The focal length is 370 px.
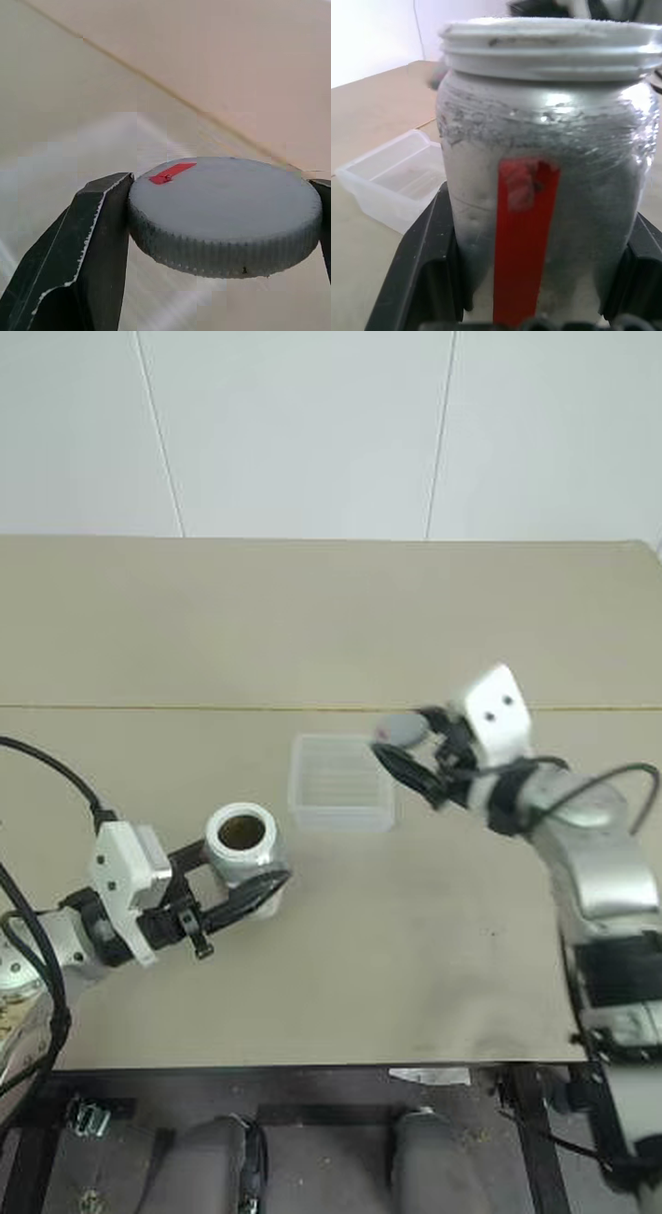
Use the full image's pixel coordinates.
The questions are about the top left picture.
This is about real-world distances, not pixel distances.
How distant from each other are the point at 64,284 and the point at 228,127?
22.8cm

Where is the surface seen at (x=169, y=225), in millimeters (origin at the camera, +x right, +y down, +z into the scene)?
(1, 13, 79)

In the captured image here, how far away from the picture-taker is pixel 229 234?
0.248 feet

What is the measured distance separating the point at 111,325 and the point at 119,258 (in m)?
0.015

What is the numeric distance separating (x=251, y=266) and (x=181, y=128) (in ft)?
0.660

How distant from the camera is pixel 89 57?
0.342m

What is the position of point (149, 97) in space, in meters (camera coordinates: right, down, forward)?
(-0.012, -0.055, 0.297)

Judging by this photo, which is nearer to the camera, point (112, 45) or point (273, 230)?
point (273, 230)

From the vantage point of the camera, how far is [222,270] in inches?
2.91

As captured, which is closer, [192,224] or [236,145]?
[192,224]

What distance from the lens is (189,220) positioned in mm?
81

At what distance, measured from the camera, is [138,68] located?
331 millimetres

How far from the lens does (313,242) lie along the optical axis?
8.1 cm

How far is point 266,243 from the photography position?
0.242 ft

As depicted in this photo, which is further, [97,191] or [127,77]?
[127,77]

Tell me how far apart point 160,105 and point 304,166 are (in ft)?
0.389

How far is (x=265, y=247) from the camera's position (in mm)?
74

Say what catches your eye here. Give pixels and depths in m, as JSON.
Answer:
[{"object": "lid", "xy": [225, 212], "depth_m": 0.084}]
